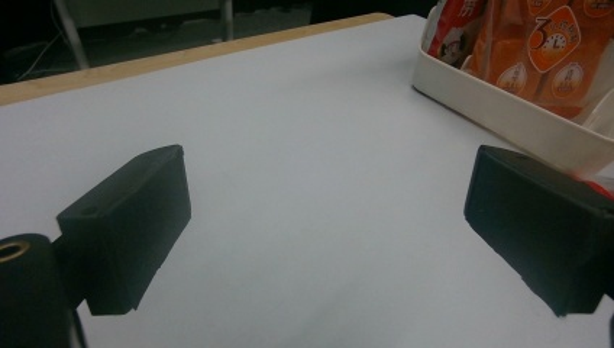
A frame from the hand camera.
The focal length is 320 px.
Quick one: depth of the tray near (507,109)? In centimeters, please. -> ~31.9 centimetres
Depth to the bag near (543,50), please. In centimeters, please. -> ~31.7 centimetres
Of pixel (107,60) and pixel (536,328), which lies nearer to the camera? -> pixel (536,328)
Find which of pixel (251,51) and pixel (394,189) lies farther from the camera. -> pixel (251,51)
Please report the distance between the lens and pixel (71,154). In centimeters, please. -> ~24.4 centimetres
